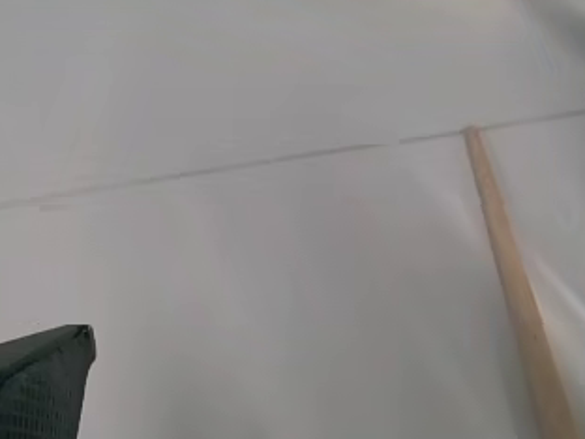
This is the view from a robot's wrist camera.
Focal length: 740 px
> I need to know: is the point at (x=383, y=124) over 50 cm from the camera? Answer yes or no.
No
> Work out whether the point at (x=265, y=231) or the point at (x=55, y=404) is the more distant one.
The point at (x=265, y=231)
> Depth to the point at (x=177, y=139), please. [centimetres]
27.6 cm
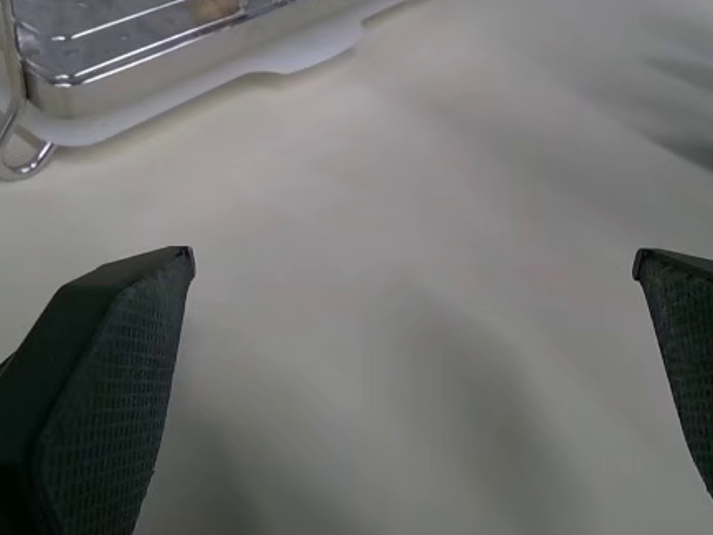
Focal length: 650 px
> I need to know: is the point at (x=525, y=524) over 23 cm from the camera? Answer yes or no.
No
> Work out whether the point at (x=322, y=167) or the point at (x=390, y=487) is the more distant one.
The point at (x=322, y=167)
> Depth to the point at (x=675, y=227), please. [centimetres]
20.5 cm
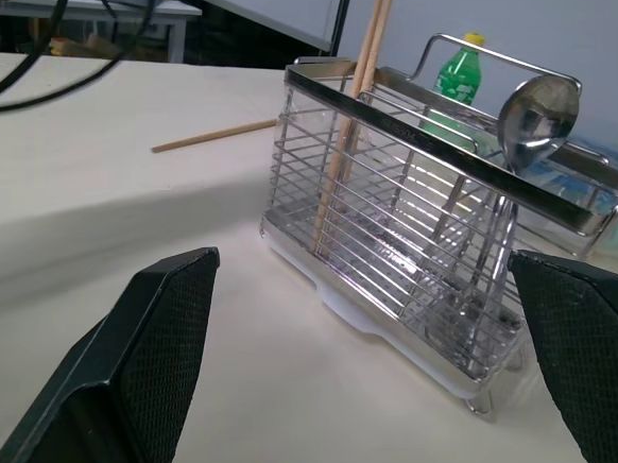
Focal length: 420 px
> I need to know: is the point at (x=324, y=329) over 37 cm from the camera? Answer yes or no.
No
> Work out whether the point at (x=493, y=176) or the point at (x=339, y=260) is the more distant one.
The point at (x=339, y=260)
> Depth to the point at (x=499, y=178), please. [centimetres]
19.4 cm
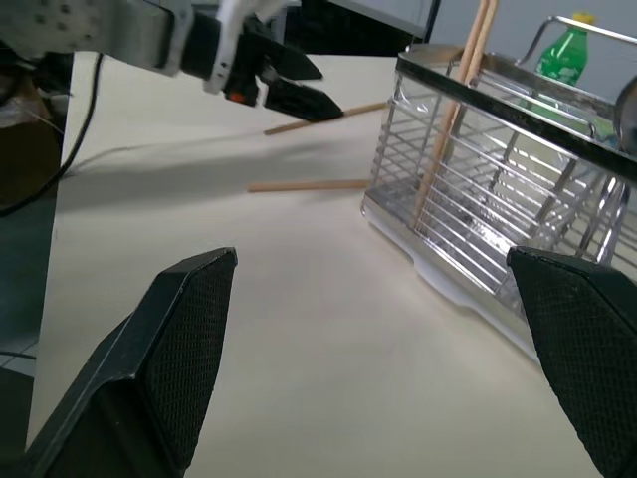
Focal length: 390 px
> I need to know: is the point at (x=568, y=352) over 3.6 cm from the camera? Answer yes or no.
Yes
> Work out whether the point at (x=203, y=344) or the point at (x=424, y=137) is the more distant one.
The point at (x=424, y=137)
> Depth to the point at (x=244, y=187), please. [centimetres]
38.0 cm
